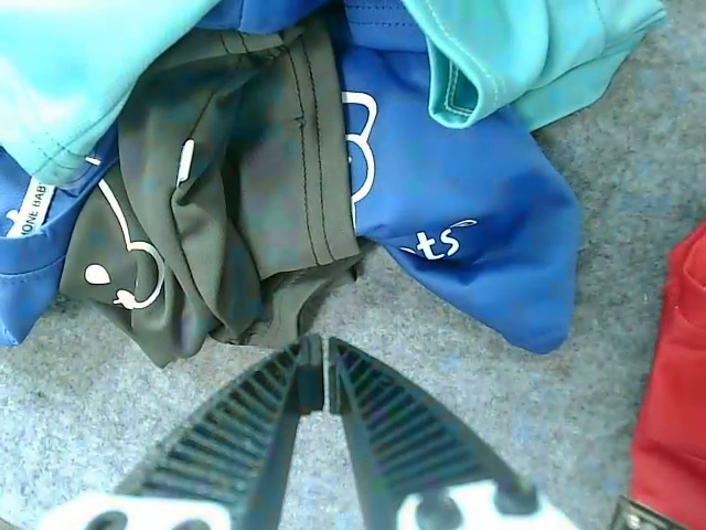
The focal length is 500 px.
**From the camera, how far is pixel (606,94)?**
8.9 inches.

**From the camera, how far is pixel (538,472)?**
9.3 inches.

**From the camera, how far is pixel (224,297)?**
7.8 inches.

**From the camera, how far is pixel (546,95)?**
8.5 inches.

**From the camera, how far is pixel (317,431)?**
10.0 inches.

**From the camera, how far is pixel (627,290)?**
9.0 inches.

